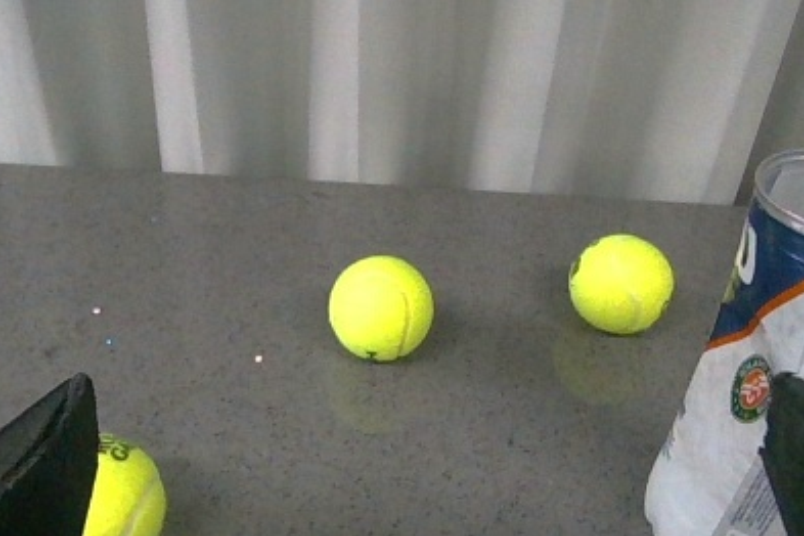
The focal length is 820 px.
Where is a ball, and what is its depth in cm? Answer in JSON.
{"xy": [379, 307], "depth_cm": 50.4}
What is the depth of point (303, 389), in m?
0.509
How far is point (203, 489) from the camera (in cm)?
43.7
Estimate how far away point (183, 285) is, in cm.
59.8
